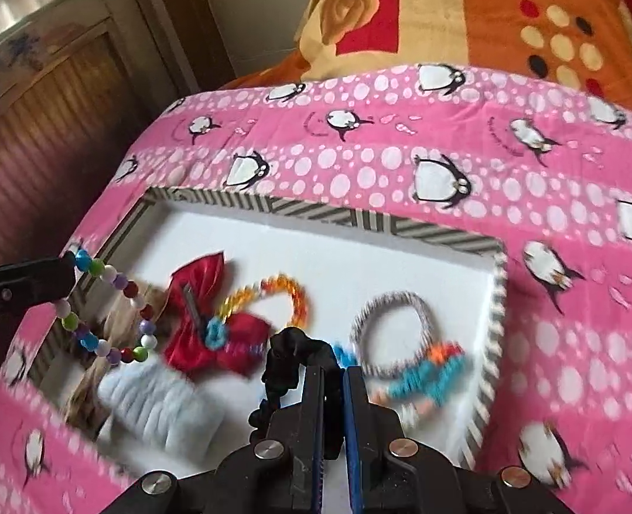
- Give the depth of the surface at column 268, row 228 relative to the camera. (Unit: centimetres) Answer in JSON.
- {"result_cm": 30.9}
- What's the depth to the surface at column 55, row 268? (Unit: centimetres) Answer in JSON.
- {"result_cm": 13.1}
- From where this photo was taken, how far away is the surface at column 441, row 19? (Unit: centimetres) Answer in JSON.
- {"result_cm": 35.7}
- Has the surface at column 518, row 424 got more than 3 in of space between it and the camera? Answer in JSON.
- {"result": true}
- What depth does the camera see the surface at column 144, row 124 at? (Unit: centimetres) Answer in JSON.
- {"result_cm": 61.2}
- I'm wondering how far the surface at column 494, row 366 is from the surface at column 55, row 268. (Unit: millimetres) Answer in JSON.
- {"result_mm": 221}
